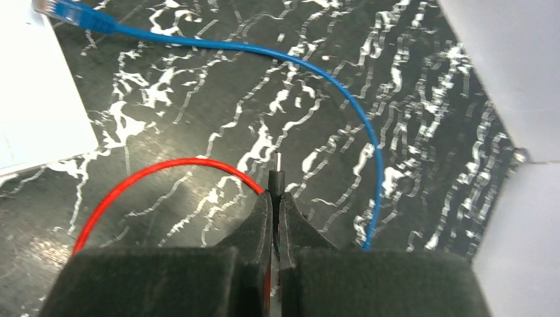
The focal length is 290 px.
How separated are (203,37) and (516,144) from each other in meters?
0.642

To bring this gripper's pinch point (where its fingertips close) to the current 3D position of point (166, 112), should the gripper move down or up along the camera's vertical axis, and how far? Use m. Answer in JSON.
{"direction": "up", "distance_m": 0.058}

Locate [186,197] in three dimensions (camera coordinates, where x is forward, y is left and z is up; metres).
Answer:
(0.242, 0.080, -0.030)

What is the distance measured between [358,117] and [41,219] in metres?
0.315

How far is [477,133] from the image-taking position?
485 millimetres

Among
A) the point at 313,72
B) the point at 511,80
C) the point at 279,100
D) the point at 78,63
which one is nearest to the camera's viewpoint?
the point at 78,63

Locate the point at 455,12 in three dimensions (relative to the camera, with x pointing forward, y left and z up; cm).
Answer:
(45.9, -28.4, 24.1)

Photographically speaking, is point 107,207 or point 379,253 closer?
point 379,253

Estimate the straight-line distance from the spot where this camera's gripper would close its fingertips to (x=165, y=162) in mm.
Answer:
122

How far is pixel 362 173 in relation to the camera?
0.346 meters

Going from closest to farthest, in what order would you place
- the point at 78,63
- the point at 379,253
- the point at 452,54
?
the point at 379,253 < the point at 78,63 < the point at 452,54

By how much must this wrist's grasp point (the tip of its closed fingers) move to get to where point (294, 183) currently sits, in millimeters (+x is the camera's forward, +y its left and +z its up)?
(148, -23, -5)

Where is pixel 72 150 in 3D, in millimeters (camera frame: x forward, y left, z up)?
(186, 136, 7)

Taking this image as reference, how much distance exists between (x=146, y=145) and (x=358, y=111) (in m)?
0.224

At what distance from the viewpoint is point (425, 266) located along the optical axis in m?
0.033

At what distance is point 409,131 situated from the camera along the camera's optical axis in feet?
1.296

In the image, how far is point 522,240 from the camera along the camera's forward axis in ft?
1.603

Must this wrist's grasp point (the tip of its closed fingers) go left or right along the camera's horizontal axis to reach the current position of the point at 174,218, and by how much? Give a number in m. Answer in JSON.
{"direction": "left", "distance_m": 0.080}

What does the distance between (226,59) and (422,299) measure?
0.268 meters

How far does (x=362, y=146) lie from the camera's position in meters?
0.348

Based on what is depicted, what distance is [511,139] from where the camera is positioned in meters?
0.573

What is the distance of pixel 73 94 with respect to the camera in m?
0.187

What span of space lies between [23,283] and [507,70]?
2.213 ft

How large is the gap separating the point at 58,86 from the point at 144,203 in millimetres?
99

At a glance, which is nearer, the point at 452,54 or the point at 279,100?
the point at 279,100

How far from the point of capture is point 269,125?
286 mm
